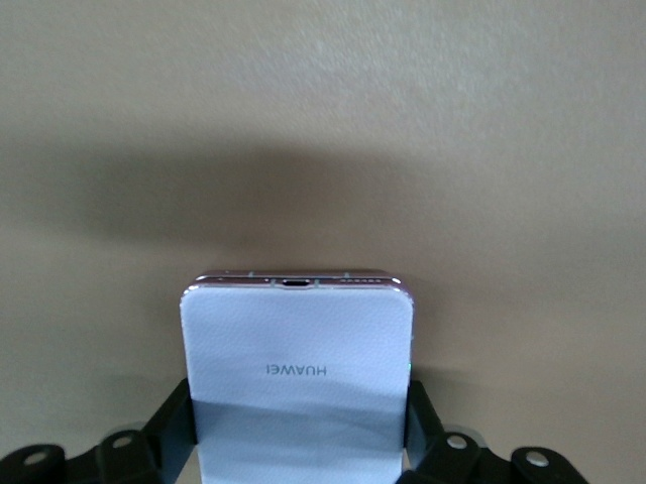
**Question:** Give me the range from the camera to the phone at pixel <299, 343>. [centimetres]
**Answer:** 12.2

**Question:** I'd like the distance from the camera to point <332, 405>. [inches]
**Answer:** 5.1

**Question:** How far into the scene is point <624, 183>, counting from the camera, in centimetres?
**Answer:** 12.5

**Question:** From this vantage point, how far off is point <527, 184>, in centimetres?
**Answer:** 12.5

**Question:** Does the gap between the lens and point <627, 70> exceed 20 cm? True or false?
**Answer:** False

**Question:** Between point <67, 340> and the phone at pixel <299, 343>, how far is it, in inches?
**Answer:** 3.3

